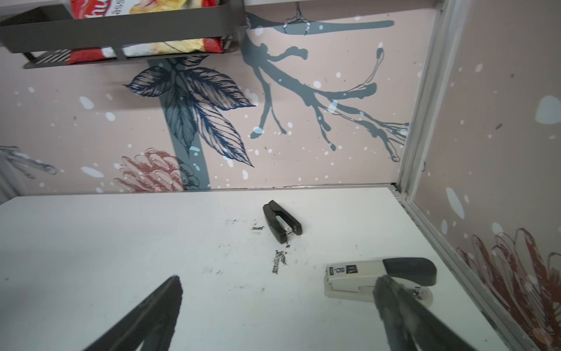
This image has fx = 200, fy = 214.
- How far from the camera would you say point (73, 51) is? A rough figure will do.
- 33 centimetres.
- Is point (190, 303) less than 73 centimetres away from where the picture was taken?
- Yes.
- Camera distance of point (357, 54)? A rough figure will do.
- 44 centimetres.
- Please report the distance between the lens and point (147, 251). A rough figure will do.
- 39 centimetres.
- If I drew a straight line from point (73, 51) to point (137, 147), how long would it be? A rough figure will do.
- 28 centimetres.
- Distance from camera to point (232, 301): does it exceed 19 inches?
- No.
